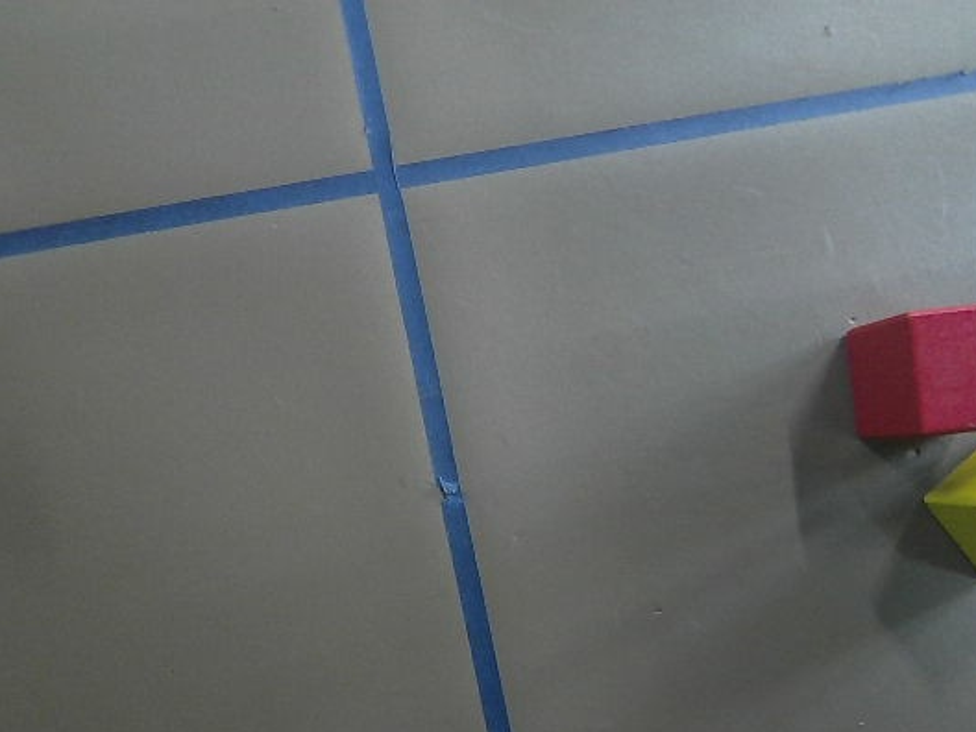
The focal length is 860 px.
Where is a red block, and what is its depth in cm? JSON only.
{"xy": [936, 370], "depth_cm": 33.1}
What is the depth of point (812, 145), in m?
0.381
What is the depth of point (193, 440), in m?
0.351
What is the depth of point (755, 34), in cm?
37.9
